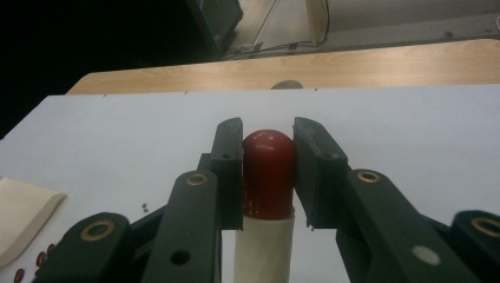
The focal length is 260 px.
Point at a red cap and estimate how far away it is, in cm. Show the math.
Position in the image: (268, 145)
Edge pixels: (268, 130), (268, 218)
Size in pixels = 218 - 130 = 88 px
Real size ≈ 3.3 cm
Distance = focal length * real size / size in pixels = 260 * 3.3 / 88 = 9.8 cm
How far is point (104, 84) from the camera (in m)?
0.56
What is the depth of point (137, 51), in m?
1.29
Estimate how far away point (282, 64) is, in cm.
40.5
